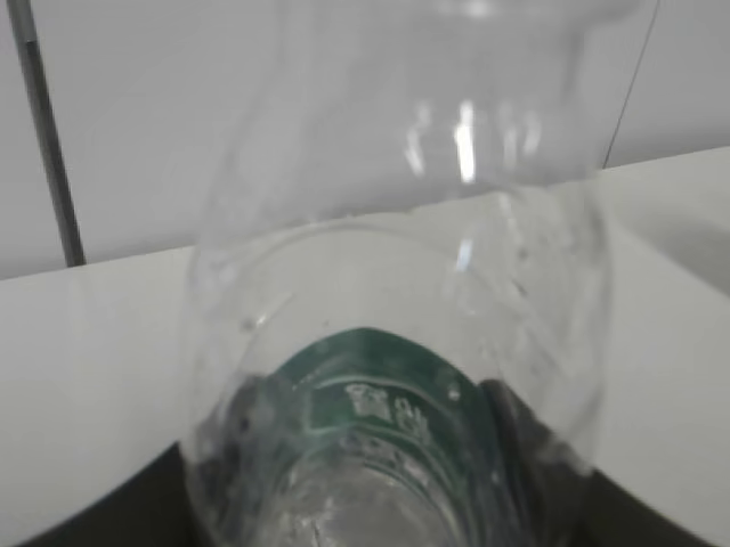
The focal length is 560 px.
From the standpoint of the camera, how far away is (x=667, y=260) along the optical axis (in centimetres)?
33.2

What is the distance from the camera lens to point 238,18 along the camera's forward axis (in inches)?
10.27

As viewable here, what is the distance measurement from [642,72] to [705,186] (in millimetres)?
98

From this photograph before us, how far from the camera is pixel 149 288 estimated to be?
26.9 cm

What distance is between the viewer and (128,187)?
0.904 feet

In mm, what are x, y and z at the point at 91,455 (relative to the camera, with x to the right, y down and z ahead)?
(-92, 68, 191)

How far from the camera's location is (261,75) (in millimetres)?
281

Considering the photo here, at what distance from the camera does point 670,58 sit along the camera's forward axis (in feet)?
1.393

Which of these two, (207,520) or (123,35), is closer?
(207,520)

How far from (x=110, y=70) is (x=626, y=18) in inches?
12.98

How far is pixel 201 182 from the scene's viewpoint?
0.293 meters

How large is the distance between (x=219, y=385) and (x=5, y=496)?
0.243 ft

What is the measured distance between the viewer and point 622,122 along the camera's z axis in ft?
1.438

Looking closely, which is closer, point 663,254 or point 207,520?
point 207,520

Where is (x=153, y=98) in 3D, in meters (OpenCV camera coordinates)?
(-0.098, -0.072, 0.261)

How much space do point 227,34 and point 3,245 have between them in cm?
14.3

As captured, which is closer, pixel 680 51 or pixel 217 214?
pixel 217 214
